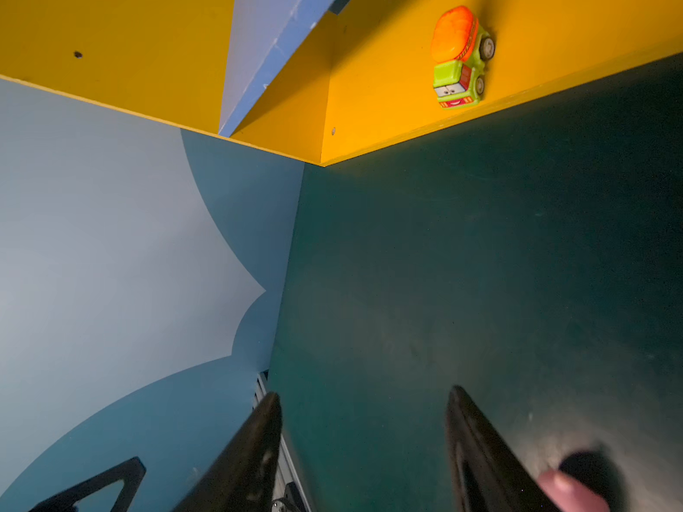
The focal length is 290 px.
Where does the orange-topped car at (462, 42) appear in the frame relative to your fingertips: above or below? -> above
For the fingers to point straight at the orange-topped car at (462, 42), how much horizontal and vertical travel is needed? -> right: 6.5 centimeters, up: 11.2 centimeters
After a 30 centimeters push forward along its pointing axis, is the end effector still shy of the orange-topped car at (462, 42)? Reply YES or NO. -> NO
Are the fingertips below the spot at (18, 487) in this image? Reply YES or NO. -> NO
